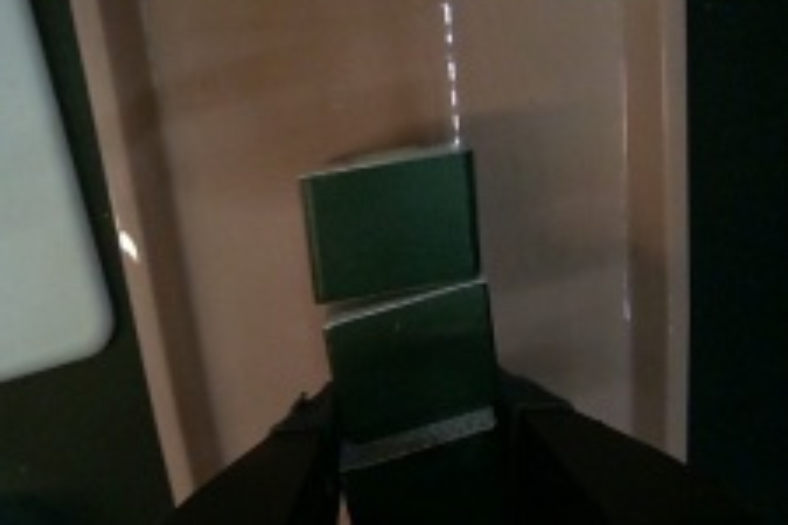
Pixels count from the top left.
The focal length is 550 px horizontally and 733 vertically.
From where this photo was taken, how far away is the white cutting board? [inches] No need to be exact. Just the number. 6
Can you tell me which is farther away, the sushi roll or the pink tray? pink tray
